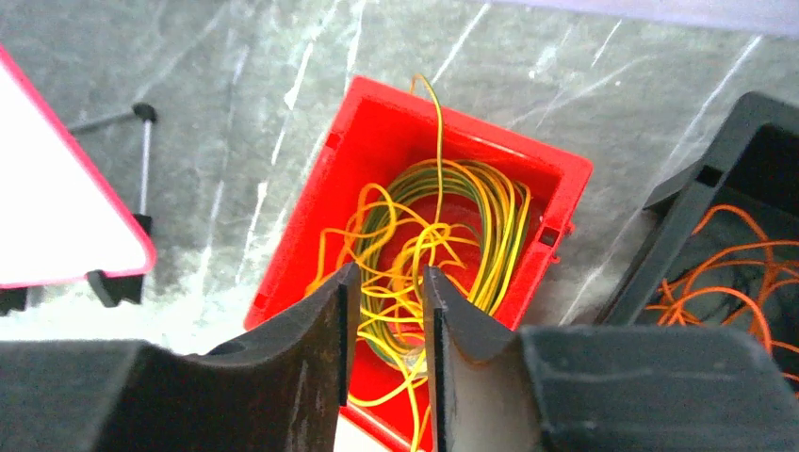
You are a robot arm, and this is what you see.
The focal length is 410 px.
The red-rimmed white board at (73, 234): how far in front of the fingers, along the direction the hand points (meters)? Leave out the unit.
0.090
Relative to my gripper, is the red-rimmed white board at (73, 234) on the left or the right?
left
